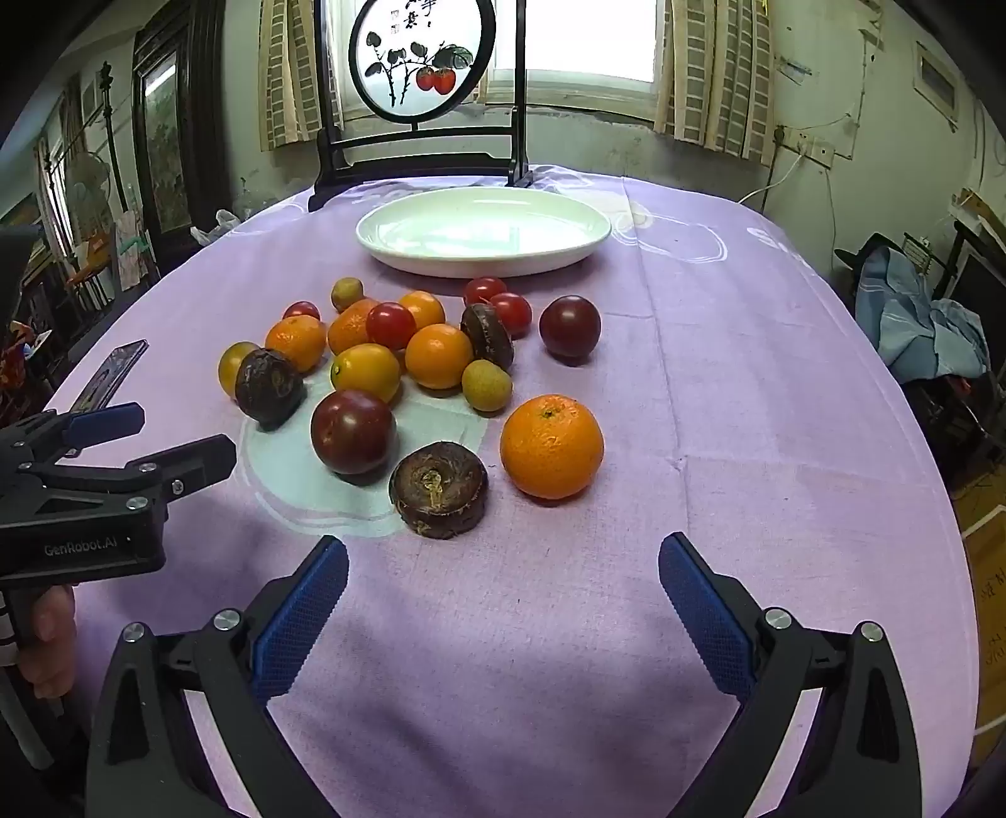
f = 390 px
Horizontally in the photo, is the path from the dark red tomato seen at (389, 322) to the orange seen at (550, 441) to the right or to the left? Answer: right
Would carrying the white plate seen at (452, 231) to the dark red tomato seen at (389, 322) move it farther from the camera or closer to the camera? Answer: closer
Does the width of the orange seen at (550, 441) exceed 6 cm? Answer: no
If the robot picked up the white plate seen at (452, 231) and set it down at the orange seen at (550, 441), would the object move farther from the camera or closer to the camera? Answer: closer
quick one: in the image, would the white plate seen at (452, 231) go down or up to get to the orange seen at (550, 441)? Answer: down
